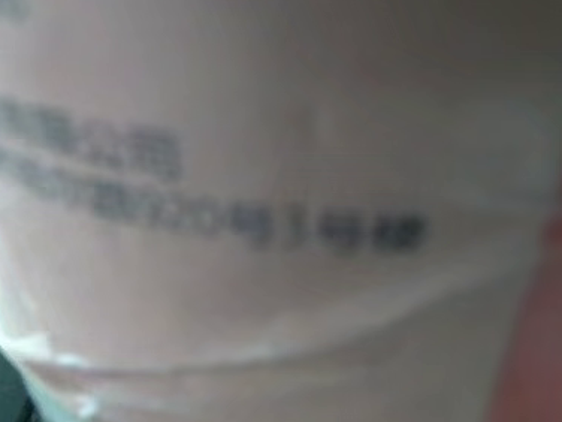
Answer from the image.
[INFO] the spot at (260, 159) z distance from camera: 5.2 cm
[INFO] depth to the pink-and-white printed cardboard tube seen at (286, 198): 5.1 cm
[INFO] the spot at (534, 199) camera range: 5.0 cm
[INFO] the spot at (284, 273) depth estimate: 5.4 cm
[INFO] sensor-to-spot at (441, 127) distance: 4.9 cm
